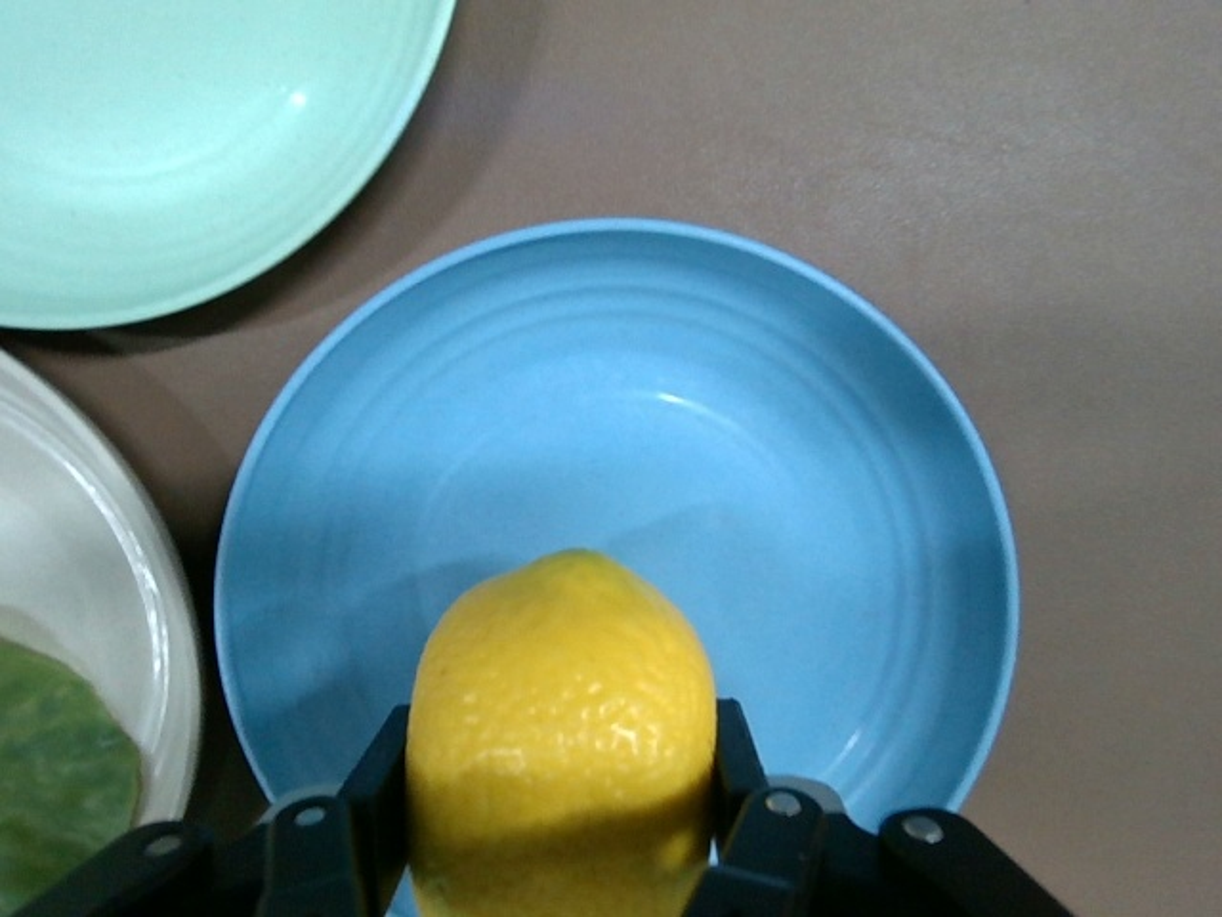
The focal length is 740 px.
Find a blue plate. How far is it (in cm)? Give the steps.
Location: (663, 396)
Edge pixels: (232, 498), (1010, 535)
Size in the image = sqrt((1010 - 232)^2 + (535 - 498)^2) = 779 px
True size ≈ 19.1 cm
Depth = focal length * true size / size in the image = 740 * 19.1 / 779 = 18.1 cm
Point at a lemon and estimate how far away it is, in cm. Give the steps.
Location: (562, 726)
Edge pixels: (407, 733), (715, 733)
Size in the image = 715 - 407 = 308 px
True size ≈ 5.5 cm
Depth = focal length * true size / size in the image = 740 * 5.5 / 308 = 13.2 cm
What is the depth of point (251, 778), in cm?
21.6
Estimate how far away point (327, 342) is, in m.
0.173
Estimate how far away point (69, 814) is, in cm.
19.1
